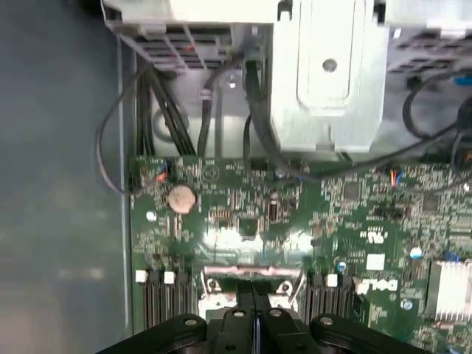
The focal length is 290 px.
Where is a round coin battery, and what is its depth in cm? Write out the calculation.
Position in the image: (181, 198)
Edge pixels: (171, 209), (191, 189)
Span in pixels = sqrt((191 - 171)^2 + (209 - 189)^2) = 28 px
Actual span: about 2.1 cm
Distance = focal length * actual span / span in pixels = 290 * 2.1 / 28 = 21.8 cm
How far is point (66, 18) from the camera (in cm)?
14.2
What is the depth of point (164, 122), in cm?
22.6
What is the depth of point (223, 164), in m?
0.216
